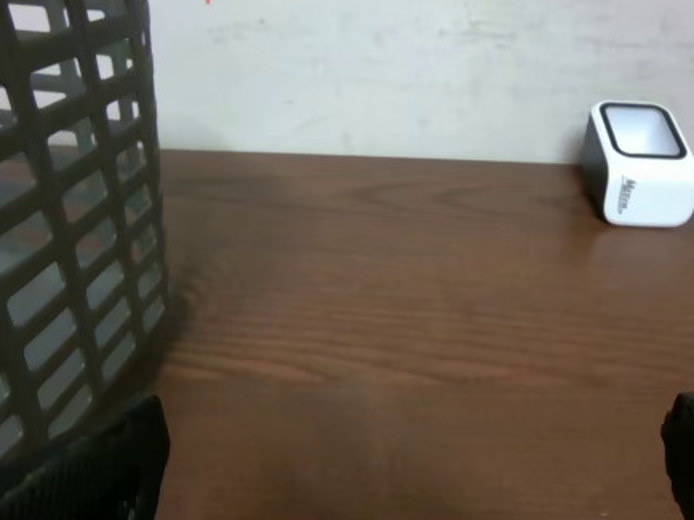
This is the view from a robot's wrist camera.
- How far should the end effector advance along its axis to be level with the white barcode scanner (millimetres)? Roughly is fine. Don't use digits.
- three hundred eighty-seven millimetres
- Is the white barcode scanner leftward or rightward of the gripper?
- right
